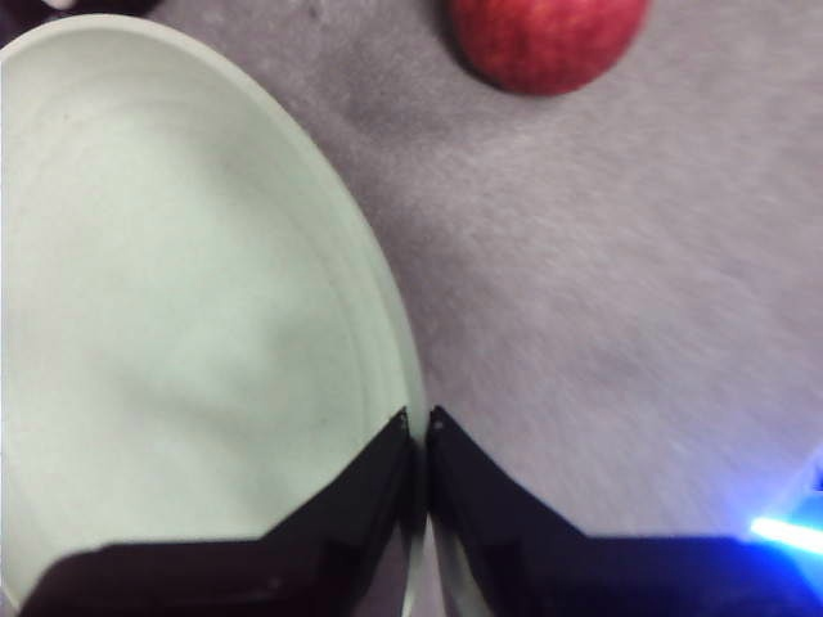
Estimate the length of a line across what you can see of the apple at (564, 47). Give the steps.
True span ≈ 5.6 cm
Edges: (461, 47), (628, 47)
Span in pixels = 628 − 461 = 167 px
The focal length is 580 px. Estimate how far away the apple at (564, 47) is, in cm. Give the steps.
Distance = focal length × true span / span in pixels = 580 × 5.6 / 167 = 19.4 cm
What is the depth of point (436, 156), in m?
0.232
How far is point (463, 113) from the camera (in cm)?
23.4
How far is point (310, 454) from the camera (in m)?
0.168
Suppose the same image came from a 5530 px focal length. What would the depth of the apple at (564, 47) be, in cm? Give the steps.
Distance = focal length × true span / span in pixels = 5530 × 5.6 / 167 = 185.4 cm
